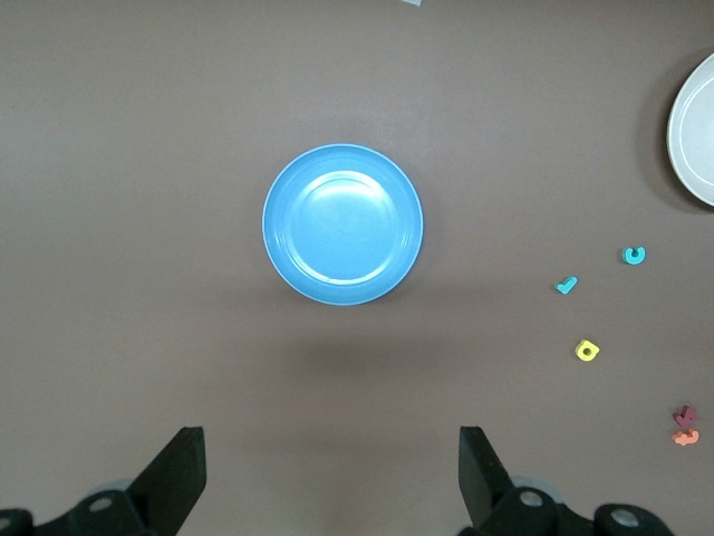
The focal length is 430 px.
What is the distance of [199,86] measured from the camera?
1.735 feet

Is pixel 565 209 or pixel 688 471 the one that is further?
pixel 688 471

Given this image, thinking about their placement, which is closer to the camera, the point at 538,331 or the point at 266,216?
the point at 266,216

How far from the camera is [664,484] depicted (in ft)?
1.967

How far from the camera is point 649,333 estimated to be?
565mm

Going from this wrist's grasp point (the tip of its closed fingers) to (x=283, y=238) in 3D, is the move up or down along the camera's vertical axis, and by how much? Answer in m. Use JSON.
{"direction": "up", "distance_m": 0.106}

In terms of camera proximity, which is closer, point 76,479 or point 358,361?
point 358,361

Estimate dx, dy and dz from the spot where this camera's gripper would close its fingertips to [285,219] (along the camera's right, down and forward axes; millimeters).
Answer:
(-84, -129, 376)

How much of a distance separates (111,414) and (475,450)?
2.063 feet

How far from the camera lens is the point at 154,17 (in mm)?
517

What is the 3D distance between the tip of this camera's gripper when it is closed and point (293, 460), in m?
0.495

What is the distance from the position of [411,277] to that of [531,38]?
320mm

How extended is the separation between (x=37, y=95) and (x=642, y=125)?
74.9 cm

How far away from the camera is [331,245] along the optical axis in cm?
54.8

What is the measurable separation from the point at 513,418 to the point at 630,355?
17.5cm

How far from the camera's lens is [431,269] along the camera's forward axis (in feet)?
1.832

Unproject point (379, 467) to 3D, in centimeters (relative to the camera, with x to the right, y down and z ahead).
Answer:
(2.7, 27.3, 60.6)

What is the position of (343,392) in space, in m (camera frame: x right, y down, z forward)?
(-0.024, 0.163, 0.588)

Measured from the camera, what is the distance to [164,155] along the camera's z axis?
1.784 ft

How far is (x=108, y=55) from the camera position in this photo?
0.525 meters

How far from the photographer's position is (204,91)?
20.84 inches

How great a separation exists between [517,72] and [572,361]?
0.376 m

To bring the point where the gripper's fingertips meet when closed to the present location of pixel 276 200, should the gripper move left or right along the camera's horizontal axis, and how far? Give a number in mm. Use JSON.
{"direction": "left", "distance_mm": 93}

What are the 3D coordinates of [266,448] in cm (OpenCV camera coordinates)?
(-13.3, 24.6, 60.6)

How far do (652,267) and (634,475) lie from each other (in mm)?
294
